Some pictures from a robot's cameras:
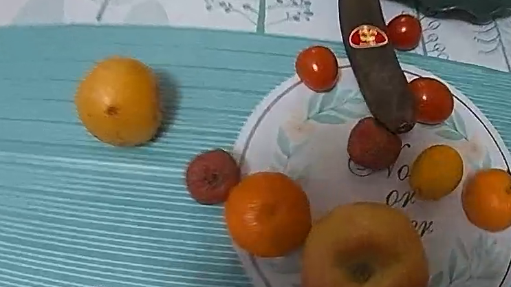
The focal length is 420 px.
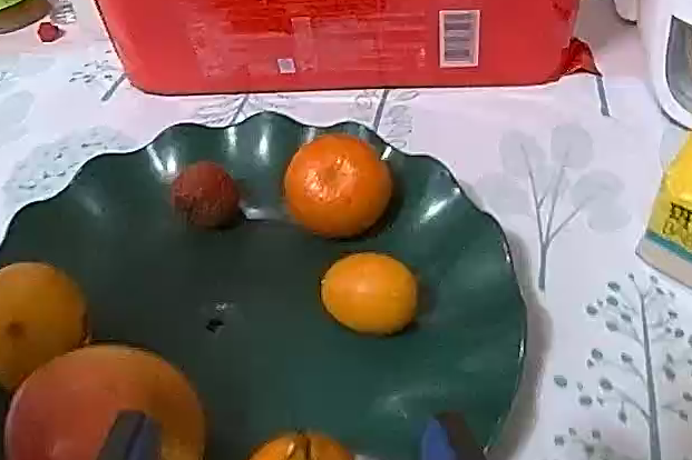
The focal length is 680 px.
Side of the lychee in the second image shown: left.
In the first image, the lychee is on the right.
